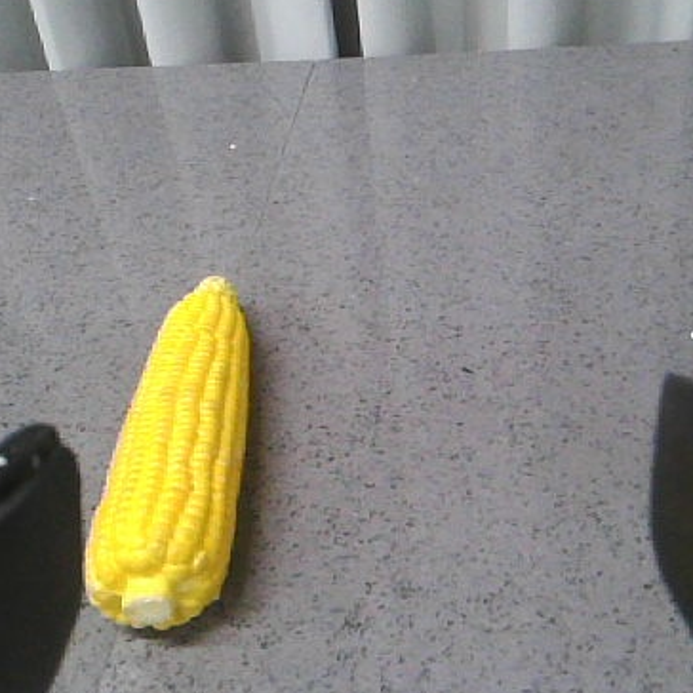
Q1. how far from the corn located at (172, 450) are the gripper tips right now
Use cm. A rough figure will do. Reply in plain English.
A1. Close to 24 centimetres.

